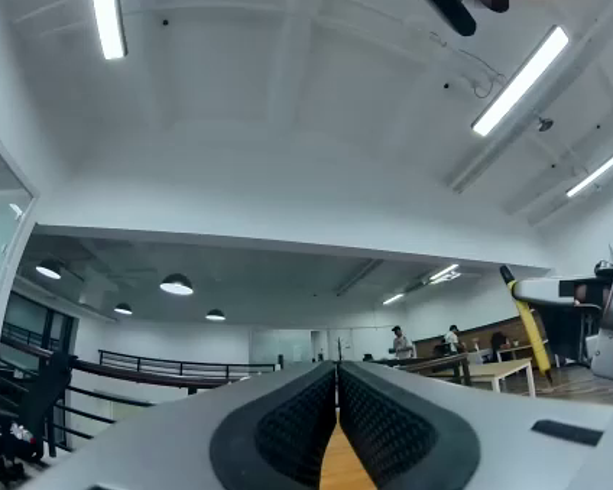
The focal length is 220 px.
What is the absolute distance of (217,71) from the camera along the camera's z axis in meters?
2.09

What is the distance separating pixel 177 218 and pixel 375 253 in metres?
2.04

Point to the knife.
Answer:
(529,330)

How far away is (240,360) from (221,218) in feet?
20.71

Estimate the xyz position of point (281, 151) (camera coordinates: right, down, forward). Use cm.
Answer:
(-33.8, -119.9, 270.7)

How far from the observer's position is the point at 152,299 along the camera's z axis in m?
6.55

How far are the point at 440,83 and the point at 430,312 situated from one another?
6833 mm

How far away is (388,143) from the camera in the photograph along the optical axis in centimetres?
288.3

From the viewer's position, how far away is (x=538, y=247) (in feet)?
10.52

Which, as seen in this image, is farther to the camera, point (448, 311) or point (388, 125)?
point (448, 311)

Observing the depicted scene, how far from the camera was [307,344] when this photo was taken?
7004 millimetres

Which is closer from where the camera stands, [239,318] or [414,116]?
[414,116]

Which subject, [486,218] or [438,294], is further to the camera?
[438,294]

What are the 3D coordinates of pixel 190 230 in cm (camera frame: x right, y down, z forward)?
(-107.4, -14.1, 193.9)

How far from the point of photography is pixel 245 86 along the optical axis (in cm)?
226.9

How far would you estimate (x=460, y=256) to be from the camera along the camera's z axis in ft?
8.08

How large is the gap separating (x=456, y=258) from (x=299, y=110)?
2774 millimetres

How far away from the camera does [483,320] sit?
470.8cm
